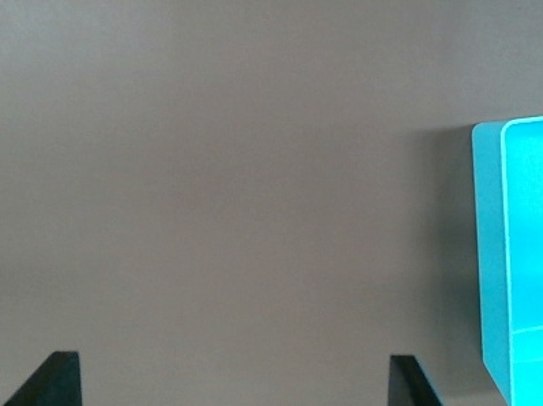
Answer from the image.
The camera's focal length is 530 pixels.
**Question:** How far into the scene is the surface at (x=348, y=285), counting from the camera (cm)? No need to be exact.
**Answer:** 64

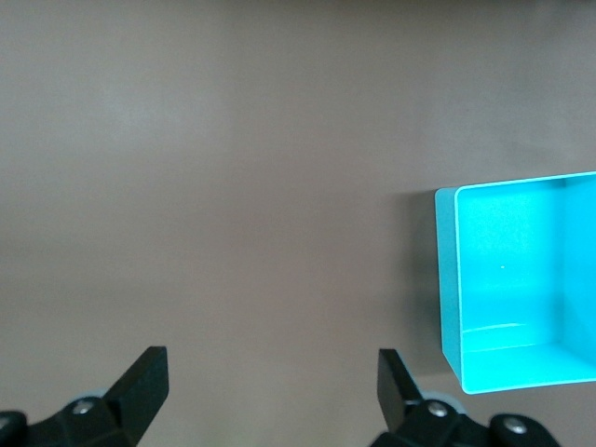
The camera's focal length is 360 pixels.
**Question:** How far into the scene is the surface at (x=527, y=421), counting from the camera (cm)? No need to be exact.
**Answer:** 10

